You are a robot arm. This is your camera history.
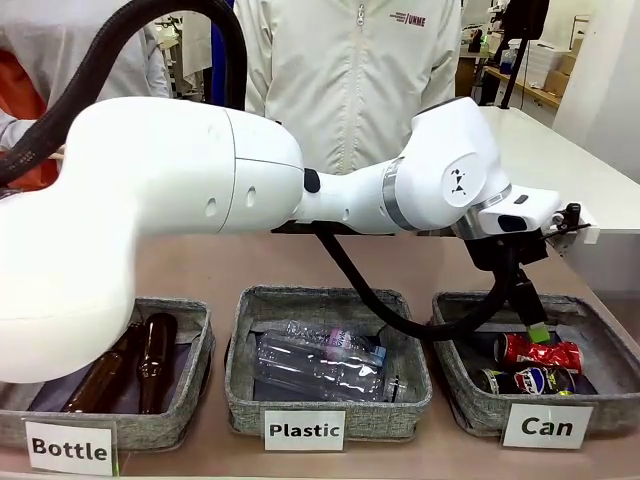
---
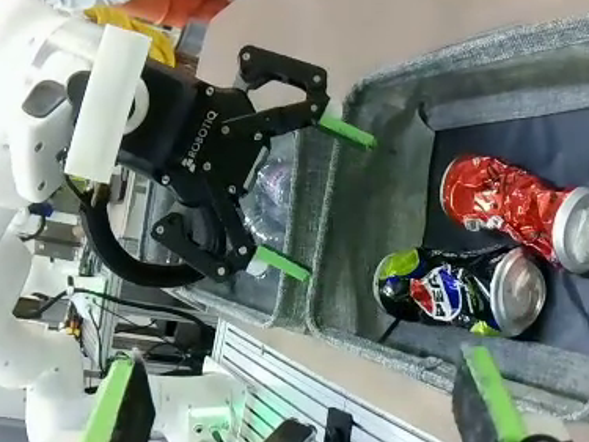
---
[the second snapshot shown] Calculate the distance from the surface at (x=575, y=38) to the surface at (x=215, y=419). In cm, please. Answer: 93.5 centimetres
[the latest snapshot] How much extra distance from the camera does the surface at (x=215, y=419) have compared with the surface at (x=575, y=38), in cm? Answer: 73.8 centimetres
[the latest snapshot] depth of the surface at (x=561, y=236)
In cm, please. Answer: 31.2 centimetres
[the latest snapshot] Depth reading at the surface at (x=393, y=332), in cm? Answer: 48.2 centimetres
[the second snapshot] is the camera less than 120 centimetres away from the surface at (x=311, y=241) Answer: Yes
